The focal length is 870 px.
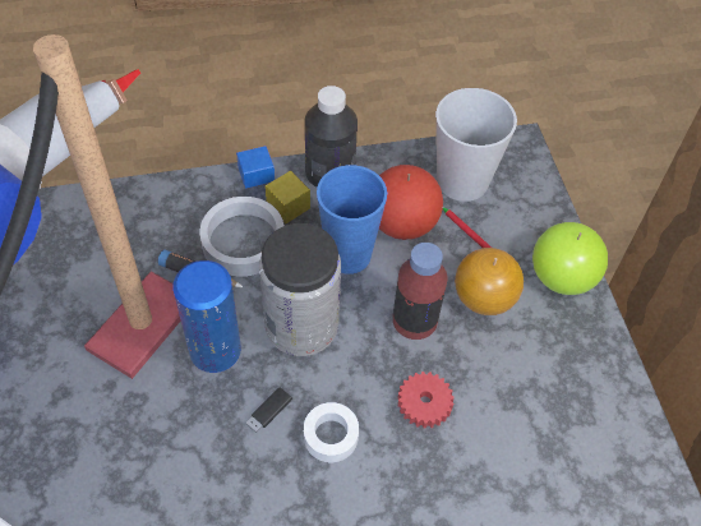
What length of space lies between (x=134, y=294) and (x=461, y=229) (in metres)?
0.376

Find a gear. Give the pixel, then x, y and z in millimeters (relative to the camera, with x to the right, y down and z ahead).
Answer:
(425, 390), at (75, 126, 871)

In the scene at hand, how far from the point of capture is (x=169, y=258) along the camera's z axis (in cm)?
94.1

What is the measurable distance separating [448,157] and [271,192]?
20.2 cm

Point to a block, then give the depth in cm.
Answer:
(256, 166), 100.2 cm

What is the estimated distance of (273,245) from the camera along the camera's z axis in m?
0.809

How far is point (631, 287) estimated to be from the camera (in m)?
1.441

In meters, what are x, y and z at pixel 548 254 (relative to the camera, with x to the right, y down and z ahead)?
(0.207, -0.009, 0.909)

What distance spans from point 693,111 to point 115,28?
1.430 meters

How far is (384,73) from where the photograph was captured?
2.092 metres

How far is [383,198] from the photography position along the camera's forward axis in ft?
2.868

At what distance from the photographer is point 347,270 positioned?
950 mm

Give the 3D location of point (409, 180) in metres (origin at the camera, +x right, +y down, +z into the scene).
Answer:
(0.063, -0.089, 0.934)

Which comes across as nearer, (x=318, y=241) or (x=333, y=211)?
(x=318, y=241)

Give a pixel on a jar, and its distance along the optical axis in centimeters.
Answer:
(300, 289), 79.2 centimeters

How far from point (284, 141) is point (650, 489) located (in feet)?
4.280

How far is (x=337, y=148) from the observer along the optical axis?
3.152ft

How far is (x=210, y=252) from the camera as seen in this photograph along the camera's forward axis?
940 mm
